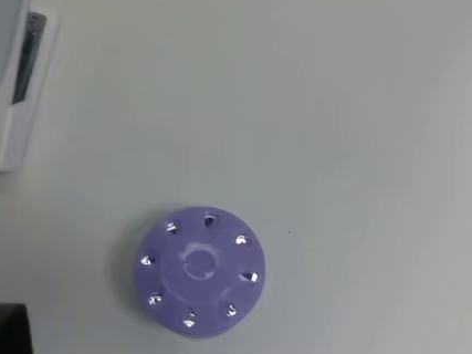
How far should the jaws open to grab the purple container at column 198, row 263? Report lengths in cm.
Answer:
7.4 cm
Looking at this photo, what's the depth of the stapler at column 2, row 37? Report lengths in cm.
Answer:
42.1 cm
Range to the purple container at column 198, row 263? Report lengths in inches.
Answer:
15.1 in
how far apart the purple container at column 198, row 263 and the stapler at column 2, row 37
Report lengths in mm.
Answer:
188 mm
